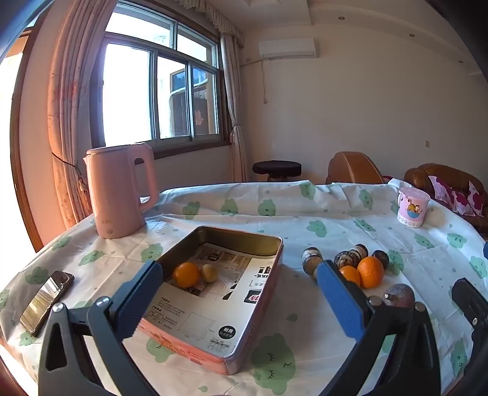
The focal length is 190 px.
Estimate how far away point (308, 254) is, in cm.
25.5
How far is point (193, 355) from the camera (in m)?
0.124
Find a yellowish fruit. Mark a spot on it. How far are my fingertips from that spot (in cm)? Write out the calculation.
Where the fingertips would meet: at (238, 256), depth ≈ 13.1 cm
Yellowish fruit: at (209, 273), depth ≈ 24.2 cm
Forward = object depth − fingertip depth = 24.2 − 13.1 = 11.1 cm
Right of the fingertips ≈ -4.0 cm
Down from the fingertips ≈ 5.4 cm
Distance = √(forward² + right² + down²) = √(11.1² + (-4.0)² + 5.4²) = 13.0 cm
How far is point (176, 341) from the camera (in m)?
0.123
